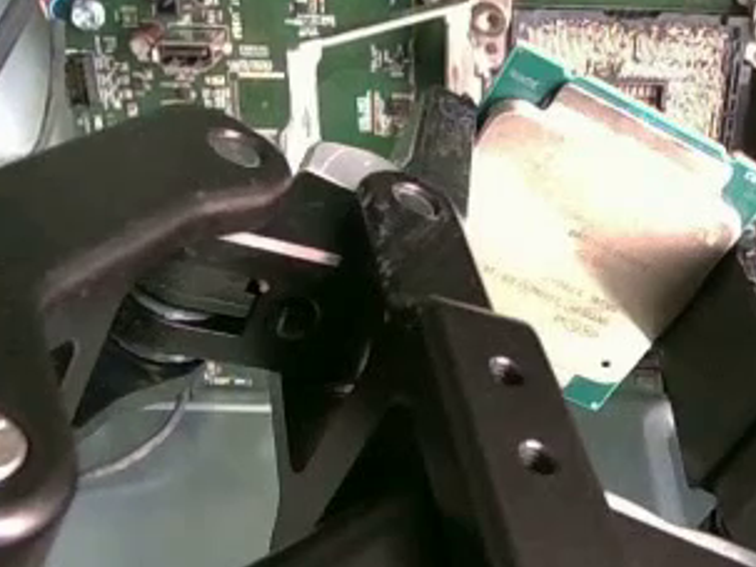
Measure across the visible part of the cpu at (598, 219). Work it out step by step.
Physical span ≈ 4.2 cm
Edges: (482, 117), (688, 299)
Span in pixels = √((688 − 482)² + (299 − 117)²) = 275 px
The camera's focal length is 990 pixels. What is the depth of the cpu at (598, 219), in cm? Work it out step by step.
Depth = focal length × physical span / span in pixels = 990 × 4.2 / 275 = 15.1 cm
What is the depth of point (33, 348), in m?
0.07
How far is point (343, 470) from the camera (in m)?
0.10
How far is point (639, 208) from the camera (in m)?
0.14
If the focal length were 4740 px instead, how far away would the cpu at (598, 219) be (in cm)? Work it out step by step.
Depth = focal length × physical span / span in pixels = 4740 × 4.2 / 275 = 72.4 cm
